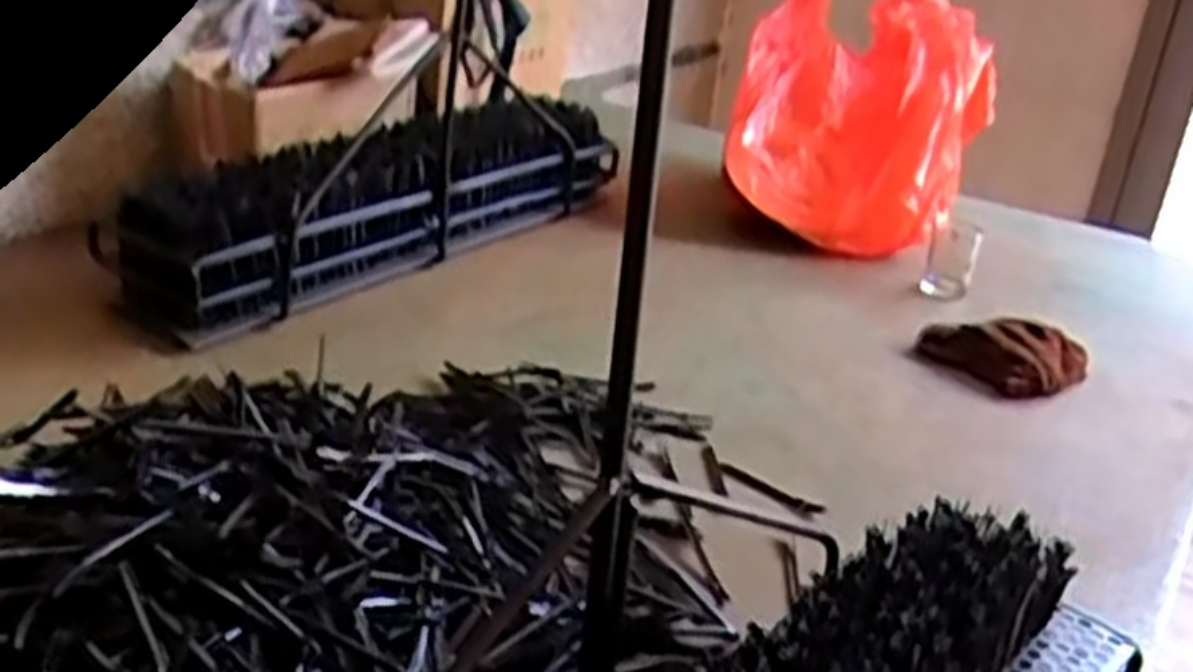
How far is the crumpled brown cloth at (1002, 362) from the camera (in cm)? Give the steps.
Opposite edges: (917, 353), (1087, 353)
Real span ≈ 15.6 cm
Span in pixels = 1087 − 917 = 170 px
Focal length ≈ 1190 px
Depth = focal length × real span / span in pixels = 1190 × 15.6 / 170 = 109.2 cm
